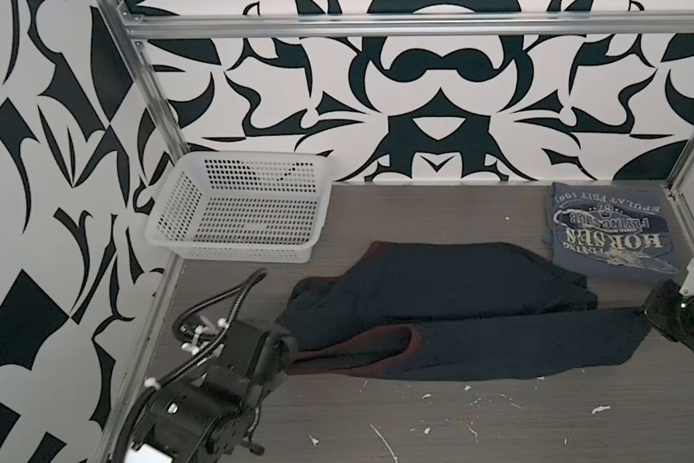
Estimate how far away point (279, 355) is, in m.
0.57
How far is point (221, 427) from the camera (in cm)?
48.0
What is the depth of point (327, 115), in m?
1.14
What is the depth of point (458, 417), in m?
0.88
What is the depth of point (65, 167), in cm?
82.1
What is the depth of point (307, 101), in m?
1.10
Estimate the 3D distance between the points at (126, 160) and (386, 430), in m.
0.73
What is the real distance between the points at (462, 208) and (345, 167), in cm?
31.9
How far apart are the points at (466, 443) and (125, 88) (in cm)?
93.5
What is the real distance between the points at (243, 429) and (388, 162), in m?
0.81
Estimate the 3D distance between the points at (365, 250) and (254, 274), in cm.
52.1
